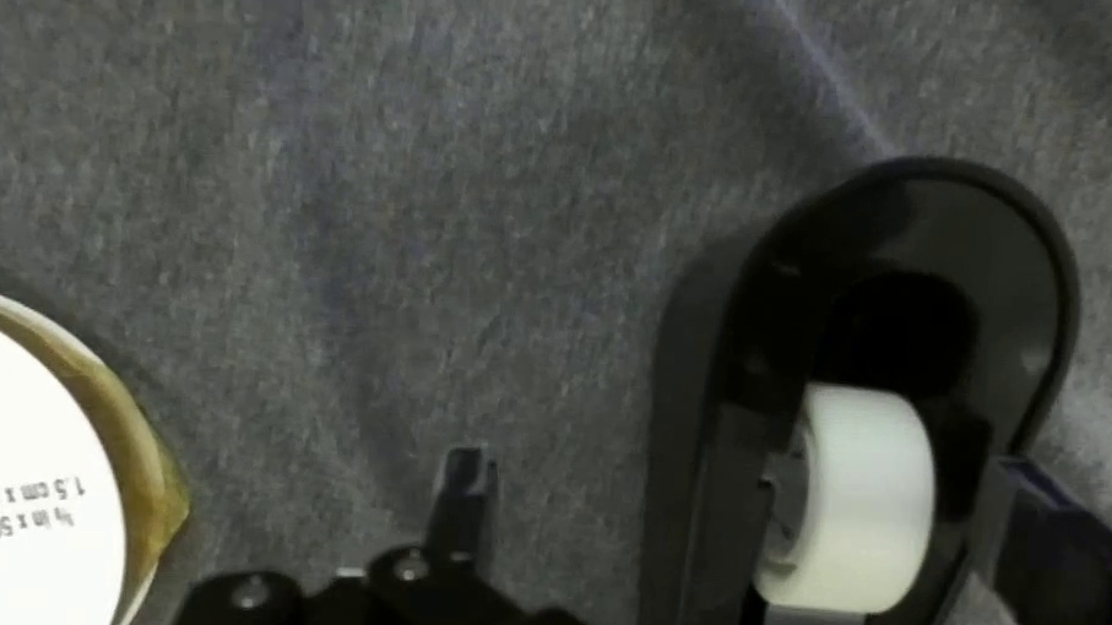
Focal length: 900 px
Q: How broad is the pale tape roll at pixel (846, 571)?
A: 0.022 m
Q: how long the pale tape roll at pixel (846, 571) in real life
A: 0.040 m
